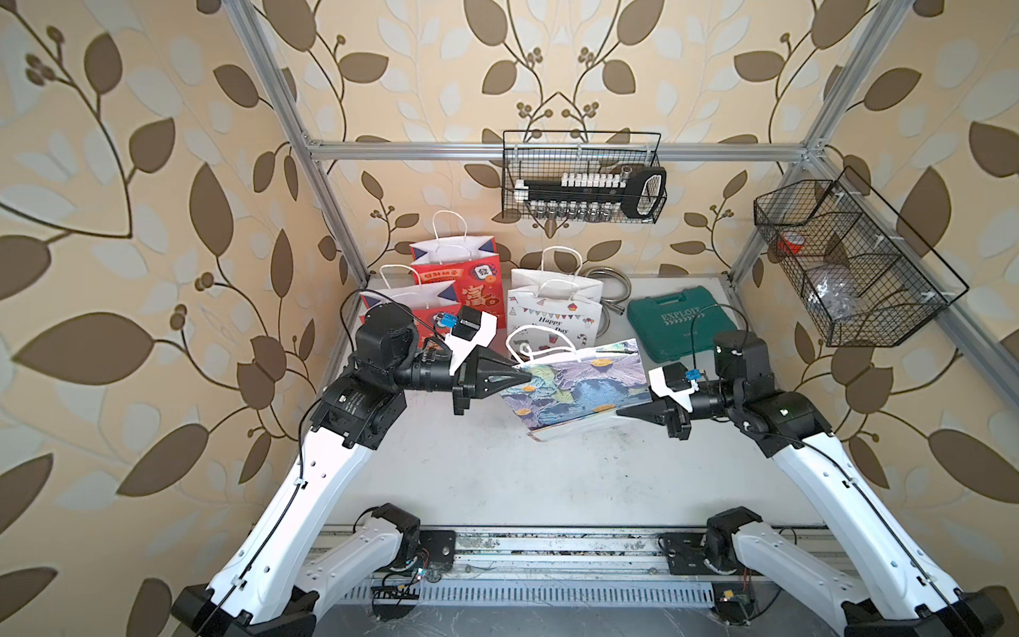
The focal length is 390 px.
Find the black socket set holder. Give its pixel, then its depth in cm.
(587, 196), 86.3 cm
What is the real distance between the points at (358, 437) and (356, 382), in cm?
7.8
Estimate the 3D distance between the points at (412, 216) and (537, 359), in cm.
74.9
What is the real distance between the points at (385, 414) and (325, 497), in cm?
10.0
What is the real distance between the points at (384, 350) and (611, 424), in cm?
41.2
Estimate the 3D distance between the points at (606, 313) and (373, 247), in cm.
72.5
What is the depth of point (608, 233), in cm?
114.4
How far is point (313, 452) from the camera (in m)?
0.431
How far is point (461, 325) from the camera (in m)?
0.448
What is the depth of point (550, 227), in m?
1.130
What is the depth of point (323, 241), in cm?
105.0
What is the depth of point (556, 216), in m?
0.905
